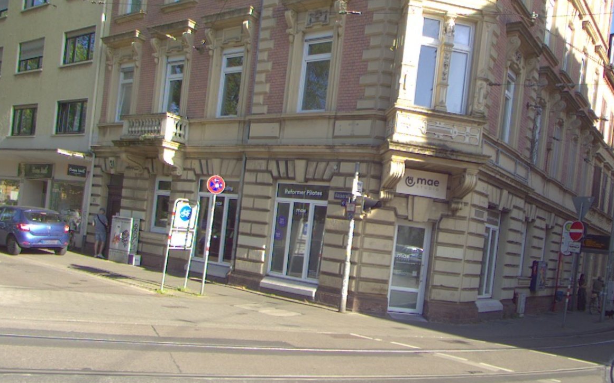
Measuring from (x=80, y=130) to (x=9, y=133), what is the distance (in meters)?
5.68

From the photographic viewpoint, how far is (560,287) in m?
21.1

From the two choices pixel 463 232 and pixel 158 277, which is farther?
pixel 158 277

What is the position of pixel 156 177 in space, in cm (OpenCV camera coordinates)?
(-511, -40, 1857)

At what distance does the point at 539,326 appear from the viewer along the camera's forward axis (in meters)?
14.4

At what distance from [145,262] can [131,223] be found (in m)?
1.36

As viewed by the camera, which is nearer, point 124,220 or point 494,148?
point 494,148

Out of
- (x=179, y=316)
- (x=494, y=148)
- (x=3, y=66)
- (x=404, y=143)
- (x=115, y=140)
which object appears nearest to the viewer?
(x=179, y=316)

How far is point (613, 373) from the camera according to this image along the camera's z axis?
27.1ft

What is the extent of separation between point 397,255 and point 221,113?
24.1 ft

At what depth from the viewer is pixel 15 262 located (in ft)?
50.1

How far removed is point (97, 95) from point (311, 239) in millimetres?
11757

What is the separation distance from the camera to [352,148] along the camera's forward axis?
1297 centimetres

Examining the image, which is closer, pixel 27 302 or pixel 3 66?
pixel 27 302

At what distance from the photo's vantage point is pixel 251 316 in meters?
10.4

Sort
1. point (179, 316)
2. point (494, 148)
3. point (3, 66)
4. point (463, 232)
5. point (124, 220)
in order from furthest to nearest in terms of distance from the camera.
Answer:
point (3, 66) > point (124, 220) > point (494, 148) > point (463, 232) > point (179, 316)

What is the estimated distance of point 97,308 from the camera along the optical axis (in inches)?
352

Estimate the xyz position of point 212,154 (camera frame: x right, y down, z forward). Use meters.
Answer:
(-2.85, -1.06, 16.58)

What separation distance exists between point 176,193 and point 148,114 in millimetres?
2501

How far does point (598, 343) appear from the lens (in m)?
12.3

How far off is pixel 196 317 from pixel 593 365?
713 centimetres

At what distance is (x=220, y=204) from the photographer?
53.9 ft

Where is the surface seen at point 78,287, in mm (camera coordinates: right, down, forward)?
(-4992, 2062, 11833)
